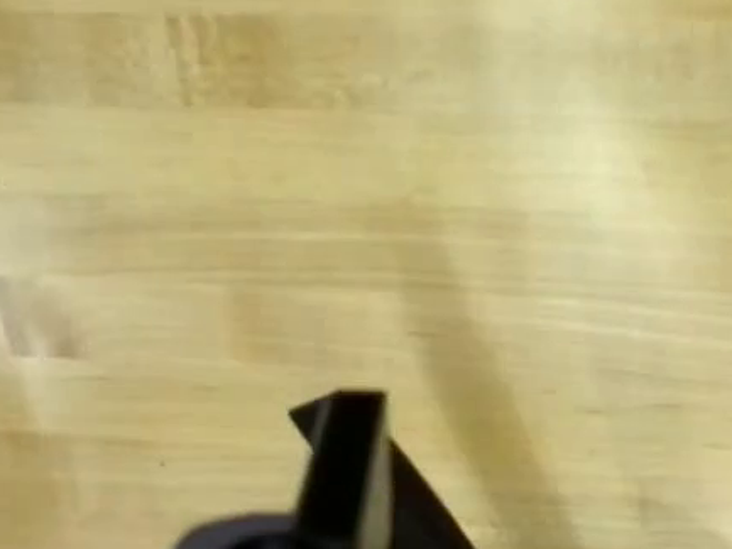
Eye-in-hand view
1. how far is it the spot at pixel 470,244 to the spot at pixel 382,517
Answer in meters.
Around 0.215 meters, point to point.
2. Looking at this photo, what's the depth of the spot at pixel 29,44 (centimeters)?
Somewhere near 37.2 centimeters.
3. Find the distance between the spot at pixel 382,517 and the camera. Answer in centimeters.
It's roughly 14.4 centimeters from the lens.
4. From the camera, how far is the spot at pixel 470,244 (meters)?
The camera is 0.355 meters from the spot at pixel 470,244.
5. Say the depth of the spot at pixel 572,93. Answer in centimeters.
Its depth is about 33.4 centimeters.
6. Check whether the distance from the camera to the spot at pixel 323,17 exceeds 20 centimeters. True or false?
True.
